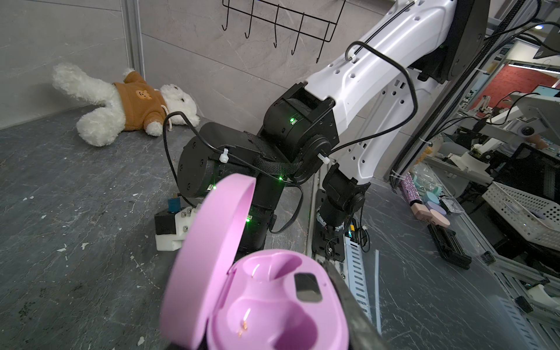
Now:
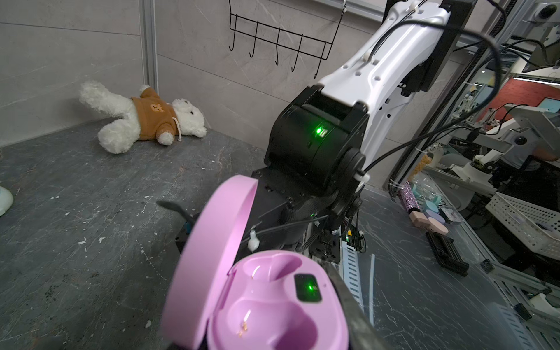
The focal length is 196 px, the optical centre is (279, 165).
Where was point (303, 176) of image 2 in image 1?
moved
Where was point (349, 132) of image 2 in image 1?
moved
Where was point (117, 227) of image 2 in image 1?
[102, 231]
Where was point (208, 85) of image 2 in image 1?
[199, 69]
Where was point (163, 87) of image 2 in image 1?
[149, 71]
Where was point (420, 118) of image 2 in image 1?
[426, 107]
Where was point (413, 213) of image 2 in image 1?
[415, 206]
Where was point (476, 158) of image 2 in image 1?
[474, 147]
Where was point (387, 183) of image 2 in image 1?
[388, 174]
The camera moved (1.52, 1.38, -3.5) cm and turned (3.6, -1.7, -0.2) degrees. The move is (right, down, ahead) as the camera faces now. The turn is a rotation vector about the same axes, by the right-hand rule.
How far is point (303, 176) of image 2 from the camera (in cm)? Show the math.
Same point in image 1: it moved, so can't triangulate
Depth by eye ≈ 18.0 cm
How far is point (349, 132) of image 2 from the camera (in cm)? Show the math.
Same point in image 1: it moved, so can't triangulate
Depth by eye ≈ 15.9 cm
